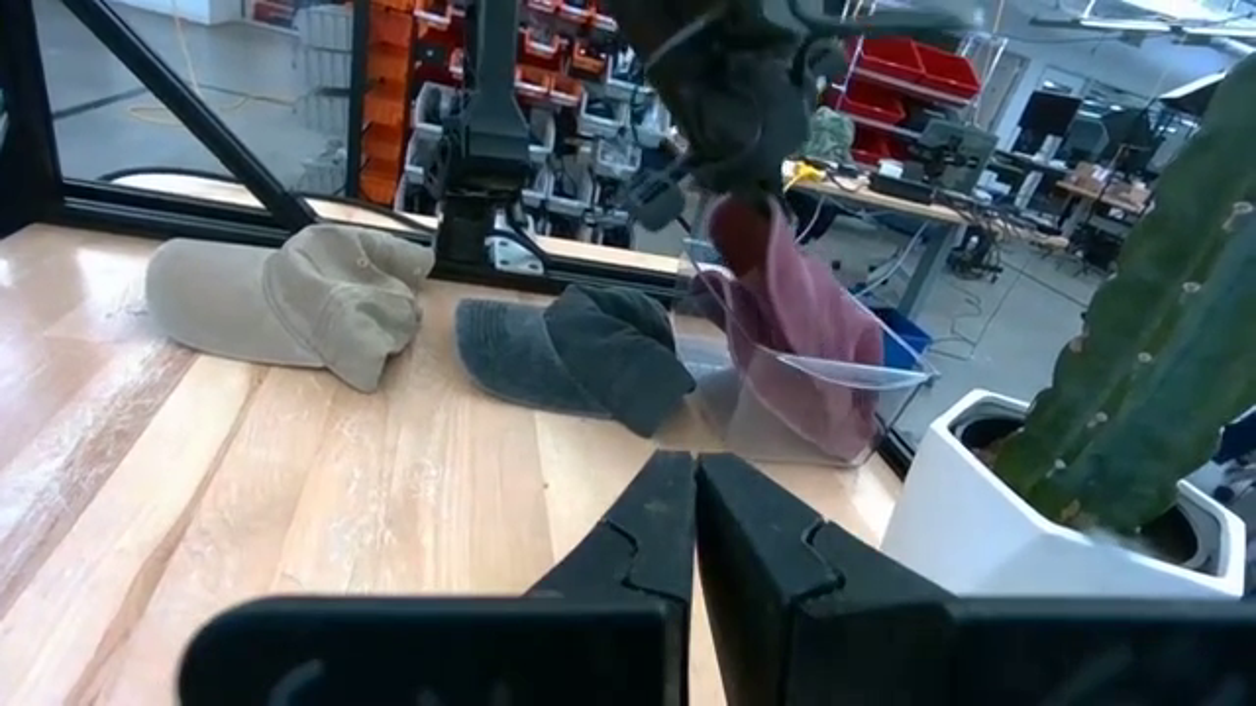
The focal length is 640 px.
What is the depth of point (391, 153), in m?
2.486
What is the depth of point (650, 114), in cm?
213.7
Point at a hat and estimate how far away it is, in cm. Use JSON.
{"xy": [307, 304], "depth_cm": 44.5}
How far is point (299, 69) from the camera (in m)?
2.434
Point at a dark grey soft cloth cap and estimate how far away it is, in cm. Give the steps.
Pixel: (574, 355)
Opposite edges: (455, 315), (690, 377)
Size in the image = √((690 - 455)² + (377 - 315)²) = 243 px
Real size ≈ 19.1 cm
Distance from the camera = focal length · real size / size in the image = 640 · 19.1 / 243 = 50.3 cm
